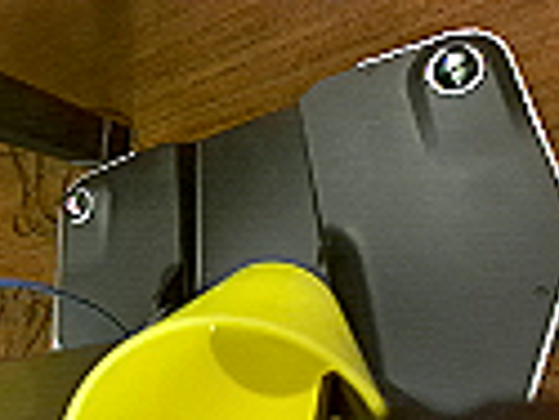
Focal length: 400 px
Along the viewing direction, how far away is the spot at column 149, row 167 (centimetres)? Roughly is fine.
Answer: Around 59 cm
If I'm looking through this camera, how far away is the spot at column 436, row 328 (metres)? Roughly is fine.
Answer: Around 0.37 m
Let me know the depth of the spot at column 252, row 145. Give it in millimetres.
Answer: Around 580 mm
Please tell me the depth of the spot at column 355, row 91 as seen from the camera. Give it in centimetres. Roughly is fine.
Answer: Around 48 cm
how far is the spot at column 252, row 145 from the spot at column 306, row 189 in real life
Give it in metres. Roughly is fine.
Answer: Around 0.12 m
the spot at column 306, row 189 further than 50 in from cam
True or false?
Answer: False
